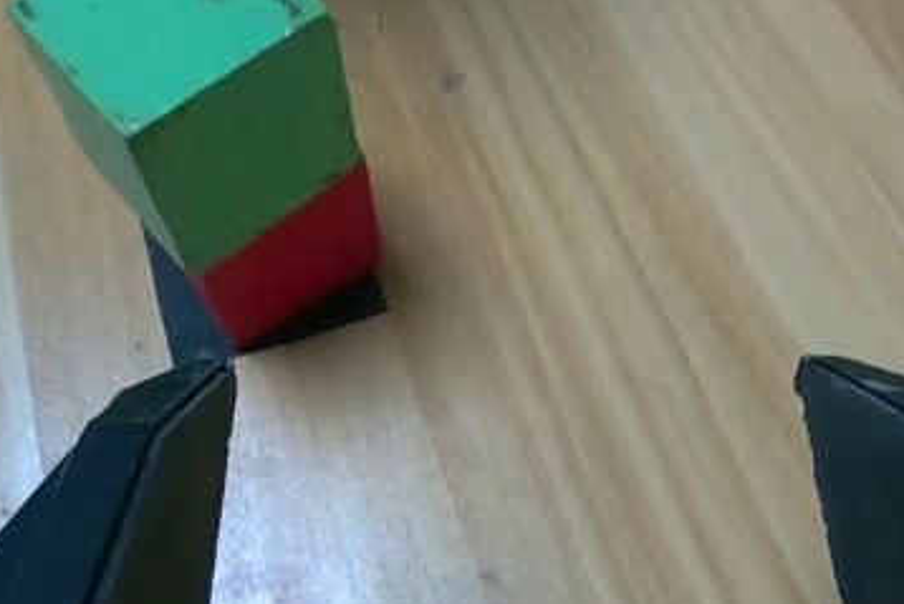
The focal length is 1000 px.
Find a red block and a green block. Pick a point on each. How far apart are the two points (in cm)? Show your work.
Red block: pixel (316, 248), depth ~ 20.3 cm
Green block: pixel (188, 59), depth ~ 15.4 cm
Gap in the image plane ~ 2.9 cm
Depth gap = 20.3 - 15.4 = 4.9 cm
Total distance = sqrt(gap in the image plane**2 + depth gap**2) = sqrt(2.9**2 + 4.9**2) = 5.7 cm
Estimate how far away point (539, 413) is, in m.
0.205
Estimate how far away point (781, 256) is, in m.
0.220
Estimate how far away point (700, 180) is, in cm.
23.1
